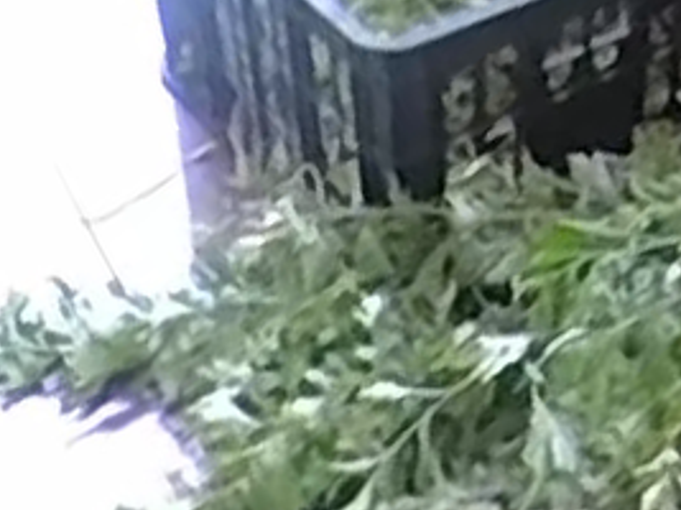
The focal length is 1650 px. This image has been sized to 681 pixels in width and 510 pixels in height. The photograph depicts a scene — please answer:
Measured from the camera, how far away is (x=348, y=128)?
1.29 metres

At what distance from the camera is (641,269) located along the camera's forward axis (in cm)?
109.9

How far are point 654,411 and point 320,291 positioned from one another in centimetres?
31.3

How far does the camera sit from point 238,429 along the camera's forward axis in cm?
118.6

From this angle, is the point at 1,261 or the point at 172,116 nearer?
the point at 1,261

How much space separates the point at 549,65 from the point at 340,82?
0.563 ft

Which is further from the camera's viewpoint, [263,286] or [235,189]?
[235,189]

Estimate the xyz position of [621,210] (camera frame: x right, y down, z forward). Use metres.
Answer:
(0.195, -0.031, 1.149)

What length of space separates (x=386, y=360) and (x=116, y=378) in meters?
0.26

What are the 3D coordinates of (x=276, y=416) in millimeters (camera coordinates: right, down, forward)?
(-45, 114, 1170)

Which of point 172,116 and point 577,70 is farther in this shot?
point 172,116

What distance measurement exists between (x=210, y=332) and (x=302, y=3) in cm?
25.7

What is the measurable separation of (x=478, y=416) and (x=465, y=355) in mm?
52

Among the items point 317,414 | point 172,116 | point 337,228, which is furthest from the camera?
point 172,116

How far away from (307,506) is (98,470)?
0.26 m

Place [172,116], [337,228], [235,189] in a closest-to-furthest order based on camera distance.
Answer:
1. [337,228]
2. [235,189]
3. [172,116]

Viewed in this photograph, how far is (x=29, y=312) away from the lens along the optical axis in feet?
4.43

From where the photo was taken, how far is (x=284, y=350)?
1.20 metres

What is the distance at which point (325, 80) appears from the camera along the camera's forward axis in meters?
1.30

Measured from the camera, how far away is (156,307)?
1312 millimetres

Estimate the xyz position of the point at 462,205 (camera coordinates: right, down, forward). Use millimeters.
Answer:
(95, -39, 1281)

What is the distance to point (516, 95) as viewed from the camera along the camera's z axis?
1.31 m

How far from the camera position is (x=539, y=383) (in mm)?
1037
